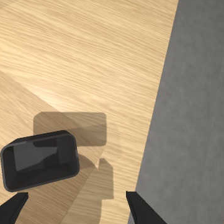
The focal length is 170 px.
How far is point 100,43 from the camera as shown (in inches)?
14.44

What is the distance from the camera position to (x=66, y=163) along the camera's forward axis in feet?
1.06

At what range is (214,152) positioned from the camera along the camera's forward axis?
1.34m

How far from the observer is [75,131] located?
34.0cm

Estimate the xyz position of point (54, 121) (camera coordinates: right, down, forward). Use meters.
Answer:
(-0.111, 0.017, 0.326)

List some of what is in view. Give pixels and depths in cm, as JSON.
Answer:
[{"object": "bin", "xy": [39, 160], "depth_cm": 31.3}]

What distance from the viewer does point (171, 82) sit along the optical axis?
1245 mm

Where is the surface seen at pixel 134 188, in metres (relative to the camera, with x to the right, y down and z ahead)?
(0.043, 0.156, 0.381)

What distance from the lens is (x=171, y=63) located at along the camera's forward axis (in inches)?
49.32

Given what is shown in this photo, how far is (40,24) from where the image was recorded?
323mm

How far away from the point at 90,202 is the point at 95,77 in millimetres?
245

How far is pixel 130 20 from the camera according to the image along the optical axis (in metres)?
0.39
